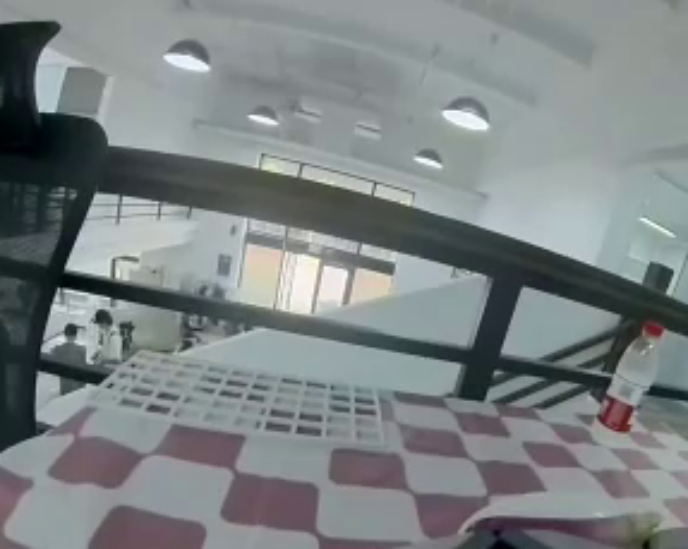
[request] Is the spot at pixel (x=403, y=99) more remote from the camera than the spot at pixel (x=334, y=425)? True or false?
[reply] True.
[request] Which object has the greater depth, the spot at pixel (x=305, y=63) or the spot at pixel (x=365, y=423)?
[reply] The spot at pixel (x=305, y=63).
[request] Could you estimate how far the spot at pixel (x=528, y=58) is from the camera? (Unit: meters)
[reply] 4.08 m.
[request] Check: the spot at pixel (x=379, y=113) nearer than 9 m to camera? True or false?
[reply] True.
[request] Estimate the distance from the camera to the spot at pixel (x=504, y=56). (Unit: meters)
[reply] 4.26 m.
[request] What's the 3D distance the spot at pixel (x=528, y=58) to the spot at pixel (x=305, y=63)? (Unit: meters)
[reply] 3.46 m.
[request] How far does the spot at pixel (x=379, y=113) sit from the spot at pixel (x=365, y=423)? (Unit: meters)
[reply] 6.63 m.
